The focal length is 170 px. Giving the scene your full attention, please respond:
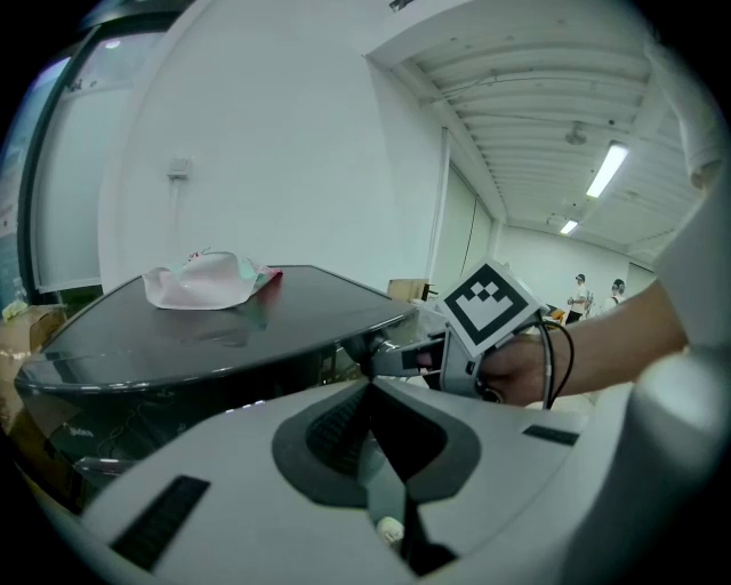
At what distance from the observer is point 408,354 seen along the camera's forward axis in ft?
0.535

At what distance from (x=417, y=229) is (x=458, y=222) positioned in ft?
4.740

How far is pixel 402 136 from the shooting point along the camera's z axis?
1045 mm

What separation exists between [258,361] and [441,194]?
1.984 metres

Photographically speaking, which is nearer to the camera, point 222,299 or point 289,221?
point 222,299

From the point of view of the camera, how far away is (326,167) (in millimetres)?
795

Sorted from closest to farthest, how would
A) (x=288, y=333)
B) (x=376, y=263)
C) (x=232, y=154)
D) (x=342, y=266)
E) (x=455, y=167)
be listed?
1. (x=288, y=333)
2. (x=232, y=154)
3. (x=342, y=266)
4. (x=376, y=263)
5. (x=455, y=167)

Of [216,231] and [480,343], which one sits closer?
[480,343]

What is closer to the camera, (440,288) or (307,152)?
(307,152)

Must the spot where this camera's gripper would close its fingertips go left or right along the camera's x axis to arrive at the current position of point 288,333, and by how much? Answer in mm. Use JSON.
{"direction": "left", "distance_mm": 90}

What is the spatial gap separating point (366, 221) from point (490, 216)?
437.6 centimetres

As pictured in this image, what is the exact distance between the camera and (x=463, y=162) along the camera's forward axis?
6.141 feet

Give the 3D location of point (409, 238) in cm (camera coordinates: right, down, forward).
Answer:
(38.9, -47.8, 142.9)

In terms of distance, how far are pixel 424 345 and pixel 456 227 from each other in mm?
2801

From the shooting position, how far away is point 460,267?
294.3 cm

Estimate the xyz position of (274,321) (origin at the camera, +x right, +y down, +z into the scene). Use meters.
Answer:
(-0.110, 0.035, 0.194)

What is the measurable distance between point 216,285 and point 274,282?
0.578ft

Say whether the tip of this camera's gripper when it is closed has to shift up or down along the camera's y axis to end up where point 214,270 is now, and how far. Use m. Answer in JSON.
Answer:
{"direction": "up", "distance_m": 0.084}

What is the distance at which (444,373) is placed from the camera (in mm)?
124

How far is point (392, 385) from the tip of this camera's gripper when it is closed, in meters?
0.017

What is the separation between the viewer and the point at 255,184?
0.618 m

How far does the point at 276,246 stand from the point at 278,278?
0.470 meters

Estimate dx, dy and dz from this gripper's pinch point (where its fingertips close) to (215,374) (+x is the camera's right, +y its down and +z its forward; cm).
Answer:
(-12.4, 1.0, -0.9)

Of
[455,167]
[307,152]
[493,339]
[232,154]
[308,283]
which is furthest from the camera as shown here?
[455,167]

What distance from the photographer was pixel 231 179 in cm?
54.6

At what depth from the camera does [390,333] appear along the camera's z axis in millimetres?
240

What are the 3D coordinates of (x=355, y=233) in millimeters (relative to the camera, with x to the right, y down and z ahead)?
(-56, -378, 1055)
